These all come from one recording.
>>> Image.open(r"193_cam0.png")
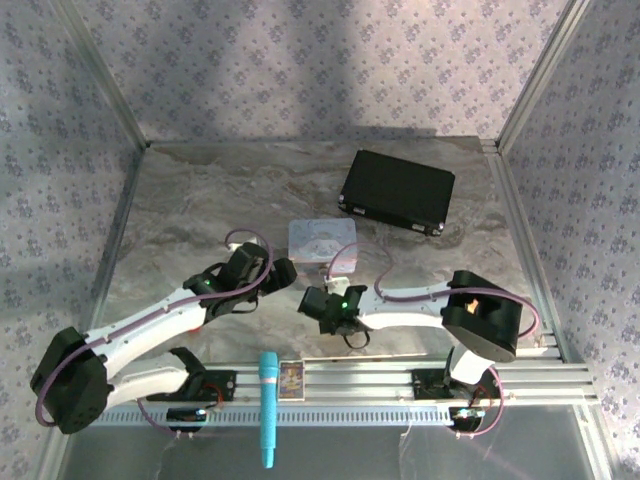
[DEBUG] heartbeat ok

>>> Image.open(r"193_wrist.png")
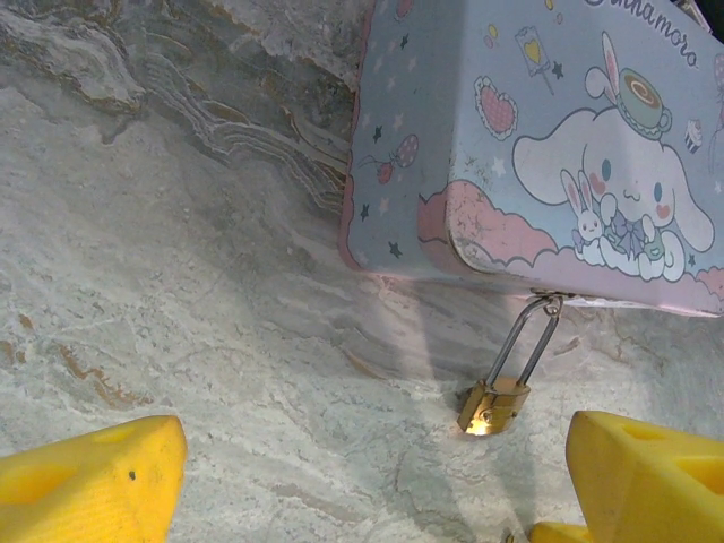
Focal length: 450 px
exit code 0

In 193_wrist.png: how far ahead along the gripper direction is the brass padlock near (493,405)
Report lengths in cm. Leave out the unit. 9.0
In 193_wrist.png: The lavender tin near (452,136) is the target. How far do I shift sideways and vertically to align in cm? right by 2.2, up by 5.2
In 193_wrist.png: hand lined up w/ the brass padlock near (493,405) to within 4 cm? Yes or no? No
